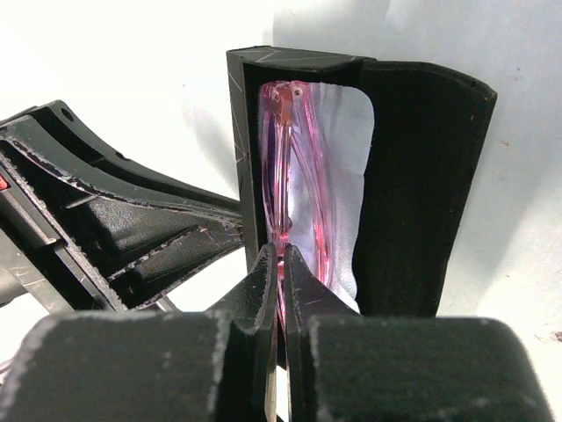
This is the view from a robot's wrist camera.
> Using depth, how far is pixel (205, 186) from pixel (261, 144)?
Options: 7.2 centimeters | 10.8 centimeters
10.8 centimeters
> Give me the range from the camera to pixel (225, 153).
Options: 60.6 centimeters | 21.1 centimeters | 12.4 centimeters | 35.8 centimeters
21.1 centimeters
> Estimate how far from the lens pixel (132, 61) is.
Options: 52.4 centimeters | 25.2 centimeters
25.2 centimeters
> Where along the depth axis is pixel (261, 144), counting from the camera?
Options: 14.7 centimeters | 20.9 centimeters
14.7 centimeters
> Compute the depth of pixel (205, 186) in camera coordinates.
Options: 24.4 centimeters | 3.9 centimeters | 13.2 centimeters | 7.2 centimeters
24.4 centimeters
